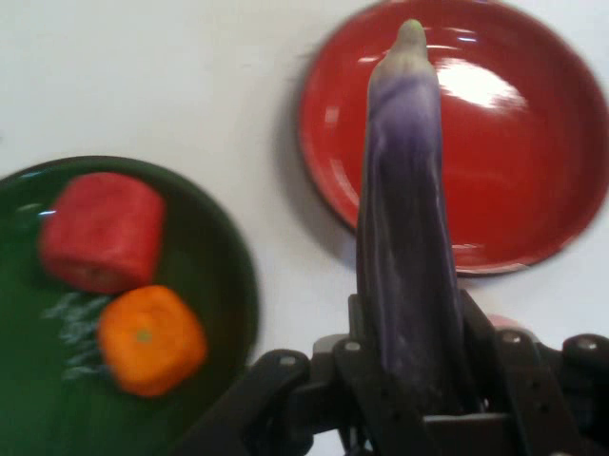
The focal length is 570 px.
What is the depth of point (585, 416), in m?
0.136
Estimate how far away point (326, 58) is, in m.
0.443
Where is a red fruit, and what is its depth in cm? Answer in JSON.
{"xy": [100, 237], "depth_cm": 33.8}
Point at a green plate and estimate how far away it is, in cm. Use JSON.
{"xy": [62, 404], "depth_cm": 35.9}
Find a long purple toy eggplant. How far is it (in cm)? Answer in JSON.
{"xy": [406, 280], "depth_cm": 16.1}
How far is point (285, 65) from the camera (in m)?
0.470
